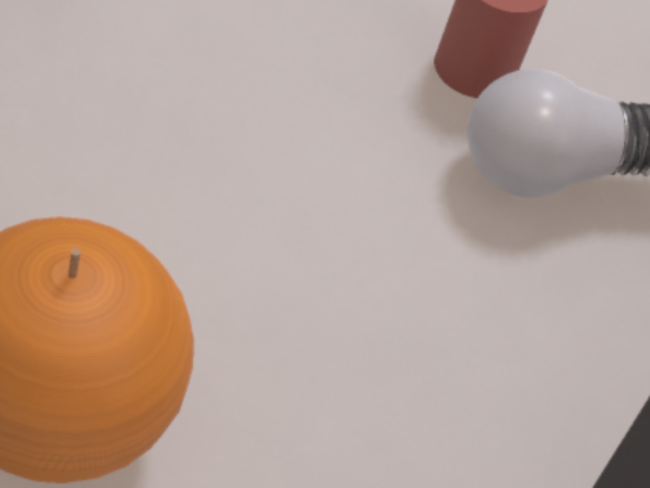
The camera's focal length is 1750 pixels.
Prompt: Tell me the distance from the viewpoint to the cylinder seen at (491,22). Round it. Reply in plain English.
Response: Around 62 cm.

Prompt: Tell me the distance from the viewpoint to the bulb seen at (571,135). Round it. Reply in plain English.
Response: Around 59 cm.

Prompt: Tell me the distance from the viewpoint to point (325,17). Round it. Reply in plain English.
Response: Around 66 cm.

Prompt: Tell me the distance from the viewpoint to point (80,369). Round it. Reply in plain English.
Response: Around 46 cm.

Prompt: Tell me the distance from the viewpoint to point (164,275). Round it. Reply in plain English.
Response: Around 49 cm.

Prompt: Tell me the distance from the viewpoint to point (155,244). Round it. Reply in plain English.
Response: Around 57 cm.

Prompt: distance camera point (574,148)
Round it. Reply in plain English.
Response: Point (574,148) sits about 59 cm away.

